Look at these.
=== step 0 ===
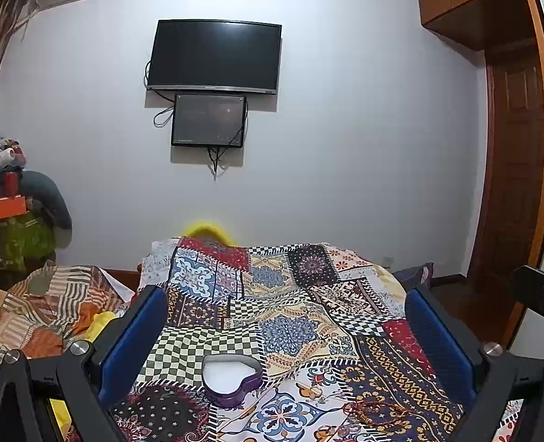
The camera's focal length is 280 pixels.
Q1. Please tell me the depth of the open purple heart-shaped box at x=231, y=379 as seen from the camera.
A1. 0.39 metres

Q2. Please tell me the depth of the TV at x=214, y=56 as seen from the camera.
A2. 1.34 metres

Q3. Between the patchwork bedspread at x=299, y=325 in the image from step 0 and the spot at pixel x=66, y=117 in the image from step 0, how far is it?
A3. 1.76 metres

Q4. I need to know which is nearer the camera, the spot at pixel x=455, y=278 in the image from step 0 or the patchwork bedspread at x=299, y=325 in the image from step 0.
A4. the patchwork bedspread at x=299, y=325 in the image from step 0

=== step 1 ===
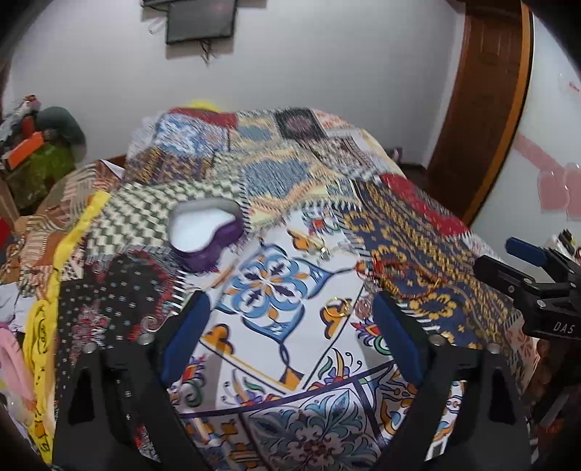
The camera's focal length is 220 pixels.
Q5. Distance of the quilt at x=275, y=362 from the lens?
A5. 0.12 metres

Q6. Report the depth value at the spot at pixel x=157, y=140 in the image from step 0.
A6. 1.47 metres

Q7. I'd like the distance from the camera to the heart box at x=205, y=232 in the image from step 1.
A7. 0.25 metres

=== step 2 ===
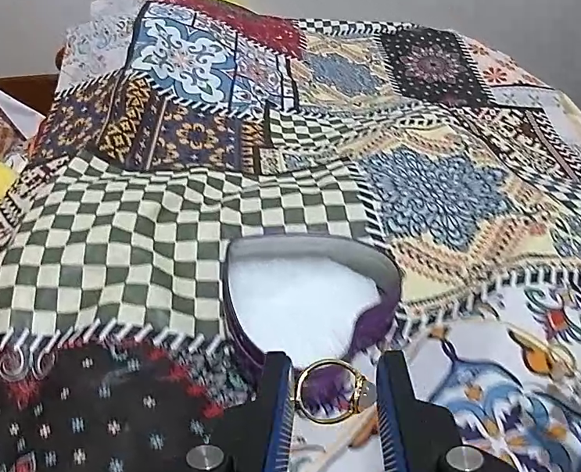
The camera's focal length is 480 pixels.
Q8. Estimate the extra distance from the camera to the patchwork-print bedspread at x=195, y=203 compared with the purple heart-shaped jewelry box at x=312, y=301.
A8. 0.09 metres

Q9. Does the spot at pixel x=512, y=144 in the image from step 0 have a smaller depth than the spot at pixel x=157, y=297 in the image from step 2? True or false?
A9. false

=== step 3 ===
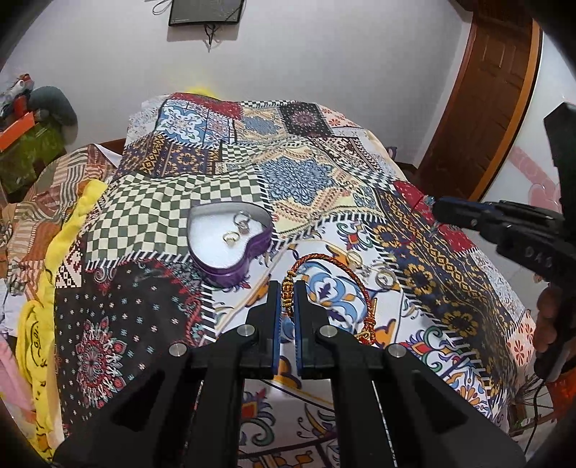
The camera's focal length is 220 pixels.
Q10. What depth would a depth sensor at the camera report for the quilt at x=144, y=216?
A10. 0.24 metres

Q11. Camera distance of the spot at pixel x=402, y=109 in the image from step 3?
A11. 1.52 metres

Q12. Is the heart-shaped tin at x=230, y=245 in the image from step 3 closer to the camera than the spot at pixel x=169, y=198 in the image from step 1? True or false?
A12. true

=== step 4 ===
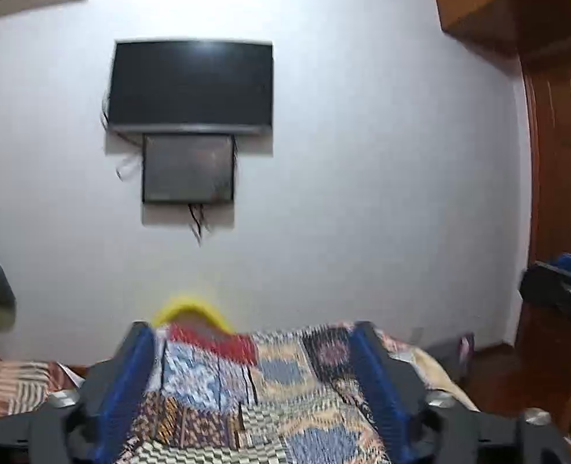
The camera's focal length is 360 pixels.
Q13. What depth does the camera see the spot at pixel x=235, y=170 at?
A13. 1.57 metres

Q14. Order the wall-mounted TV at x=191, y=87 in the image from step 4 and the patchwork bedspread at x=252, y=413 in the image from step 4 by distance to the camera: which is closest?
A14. the patchwork bedspread

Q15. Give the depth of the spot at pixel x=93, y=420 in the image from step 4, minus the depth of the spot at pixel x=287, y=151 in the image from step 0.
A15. -1.53 metres

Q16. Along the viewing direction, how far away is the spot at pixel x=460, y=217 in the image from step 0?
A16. 1.94 metres

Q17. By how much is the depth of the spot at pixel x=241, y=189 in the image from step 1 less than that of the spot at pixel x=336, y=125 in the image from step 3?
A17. 0.34 metres

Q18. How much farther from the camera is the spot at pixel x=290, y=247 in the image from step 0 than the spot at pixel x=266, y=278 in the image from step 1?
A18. 0.90 metres

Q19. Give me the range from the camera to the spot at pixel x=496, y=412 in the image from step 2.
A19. 0.19 metres

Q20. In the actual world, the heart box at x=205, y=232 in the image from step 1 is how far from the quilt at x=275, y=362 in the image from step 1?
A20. 0.18 metres

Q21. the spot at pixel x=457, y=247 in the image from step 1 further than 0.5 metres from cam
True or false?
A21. false

